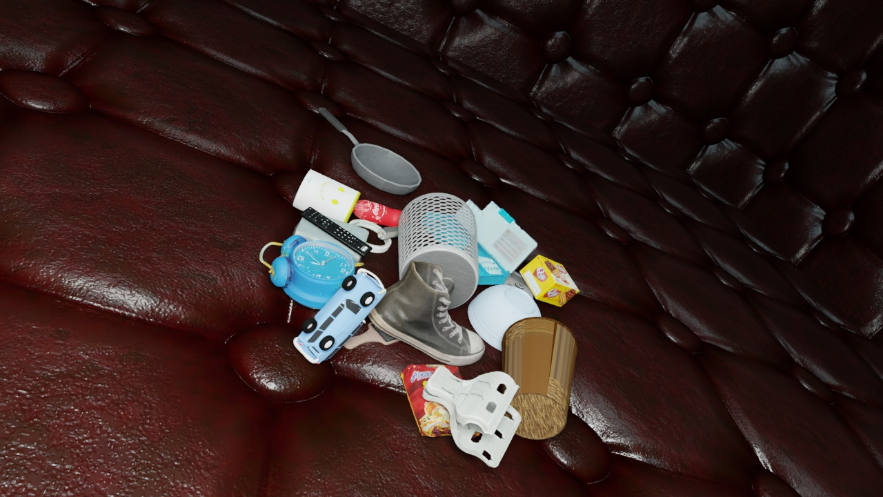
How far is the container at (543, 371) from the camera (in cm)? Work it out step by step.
Endpoints: (538, 317), (538, 440)
Physical size ~ 20.2 cm
Size in the image = 440 - 317 = 123 px
Focal length ~ 630 px
Depth = focal length * physical size / size in the image = 630 * 20.2 / 123 = 103.5 cm
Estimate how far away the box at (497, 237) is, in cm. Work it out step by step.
Endpoints: (491, 201), (491, 285)
Physical size ~ 18.5 cm
Size in the image = 285 - 201 = 84 px
Depth = focal length * physical size / size in the image = 630 * 18.5 / 84 = 138.8 cm
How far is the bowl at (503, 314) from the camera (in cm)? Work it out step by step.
Endpoints: (477, 334), (526, 291)
Physical size ~ 12.4 cm
Size in the image = sqrt((526 - 477)**2 + (334 - 291)**2) = 65 px
Depth = focal length * physical size / size in the image = 630 * 12.4 / 65 = 120.2 cm
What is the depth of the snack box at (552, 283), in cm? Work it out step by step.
Endpoints: (534, 257), (564, 304)
Physical size ~ 12.3 cm
Size in the image = sqrt((564 - 534)**2 + (304 - 257)**2) = 56 px
Depth = focal length * physical size / size in the image = 630 * 12.3 / 56 = 138.4 cm
